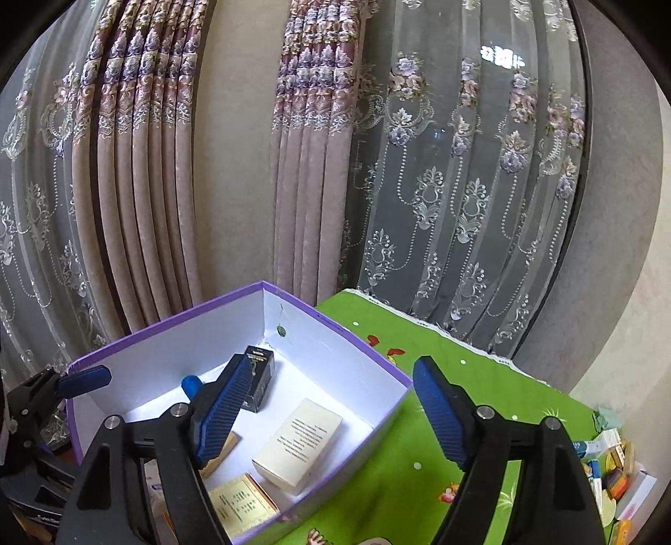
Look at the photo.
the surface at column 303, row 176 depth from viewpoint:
76.6 cm
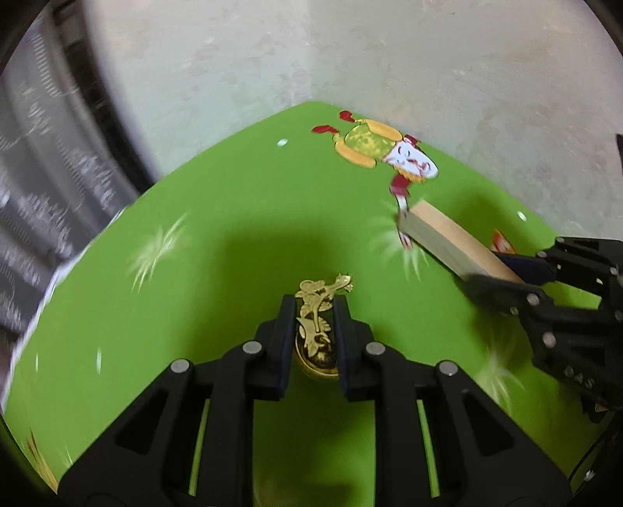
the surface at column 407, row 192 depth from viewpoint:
16.5 cm
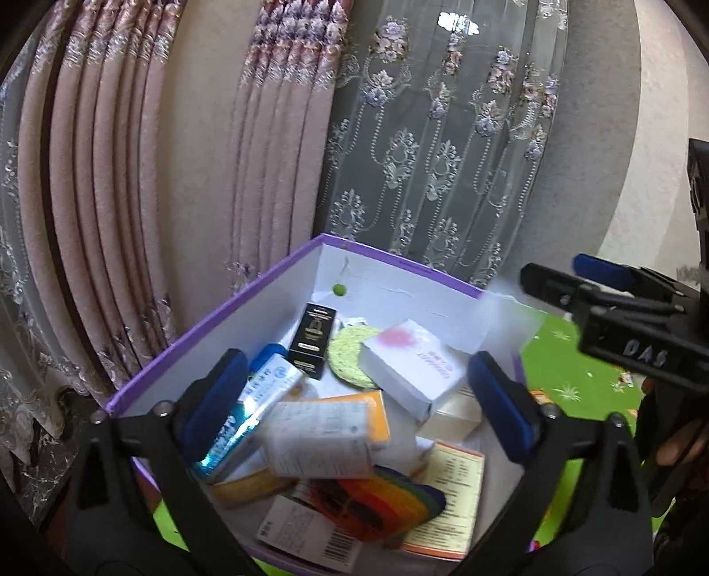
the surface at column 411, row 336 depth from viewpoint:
24.8 cm
